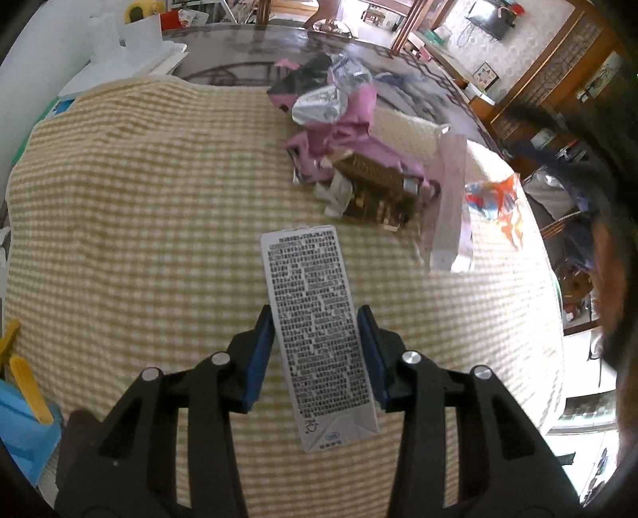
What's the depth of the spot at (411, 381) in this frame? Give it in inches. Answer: 3
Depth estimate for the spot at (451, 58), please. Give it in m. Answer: 2.03
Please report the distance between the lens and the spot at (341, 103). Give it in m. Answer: 0.18
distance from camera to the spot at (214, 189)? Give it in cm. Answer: 19
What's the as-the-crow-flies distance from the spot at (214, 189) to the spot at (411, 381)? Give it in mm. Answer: 194
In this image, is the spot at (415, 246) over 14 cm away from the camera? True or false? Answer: True
